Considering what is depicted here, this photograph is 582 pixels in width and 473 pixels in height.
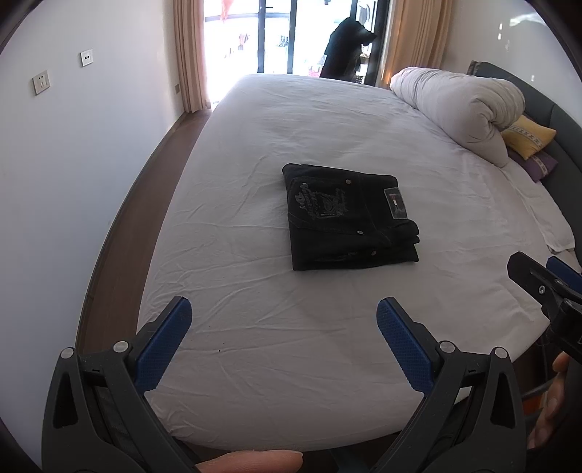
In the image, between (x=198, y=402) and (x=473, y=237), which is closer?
(x=198, y=402)

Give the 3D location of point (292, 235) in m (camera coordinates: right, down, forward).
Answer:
(0.009, -0.002, 0.372)

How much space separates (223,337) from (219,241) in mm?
170

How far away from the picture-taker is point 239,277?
355 millimetres

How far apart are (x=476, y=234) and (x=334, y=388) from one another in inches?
21.44

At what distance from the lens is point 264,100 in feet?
2.717

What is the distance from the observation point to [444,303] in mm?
349

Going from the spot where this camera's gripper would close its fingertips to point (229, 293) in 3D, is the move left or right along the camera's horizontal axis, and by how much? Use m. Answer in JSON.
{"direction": "left", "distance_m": 0.089}

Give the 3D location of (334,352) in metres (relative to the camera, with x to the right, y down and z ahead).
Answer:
(0.068, 0.165, 0.289)

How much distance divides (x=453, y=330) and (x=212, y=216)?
520 mm

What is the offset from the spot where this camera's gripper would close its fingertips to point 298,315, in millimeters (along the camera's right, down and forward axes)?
(17, 83, 193)

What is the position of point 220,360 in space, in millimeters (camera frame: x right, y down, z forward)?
(-94, 173, 274)

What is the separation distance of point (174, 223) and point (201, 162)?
201 millimetres

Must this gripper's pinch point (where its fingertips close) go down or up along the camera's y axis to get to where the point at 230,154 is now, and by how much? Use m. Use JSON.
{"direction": "up", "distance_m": 0.253}

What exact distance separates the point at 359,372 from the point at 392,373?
0.055 metres

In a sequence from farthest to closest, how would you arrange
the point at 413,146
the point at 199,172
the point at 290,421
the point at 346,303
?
the point at 413,146, the point at 199,172, the point at 346,303, the point at 290,421

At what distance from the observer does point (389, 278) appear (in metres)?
0.372

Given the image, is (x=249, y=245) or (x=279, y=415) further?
(x=249, y=245)

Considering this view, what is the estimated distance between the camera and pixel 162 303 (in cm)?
30.8

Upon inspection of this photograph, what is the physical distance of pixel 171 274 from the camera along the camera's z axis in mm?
342

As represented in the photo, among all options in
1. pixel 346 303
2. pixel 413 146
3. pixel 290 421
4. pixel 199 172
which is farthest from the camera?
pixel 413 146

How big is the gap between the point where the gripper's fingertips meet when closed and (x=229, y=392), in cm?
22.5

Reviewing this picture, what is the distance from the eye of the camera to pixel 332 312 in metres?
0.329

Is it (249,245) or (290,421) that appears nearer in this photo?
(290,421)

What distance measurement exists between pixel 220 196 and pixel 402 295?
1.332ft

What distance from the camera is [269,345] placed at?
29.4cm

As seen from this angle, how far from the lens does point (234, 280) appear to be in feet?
1.150
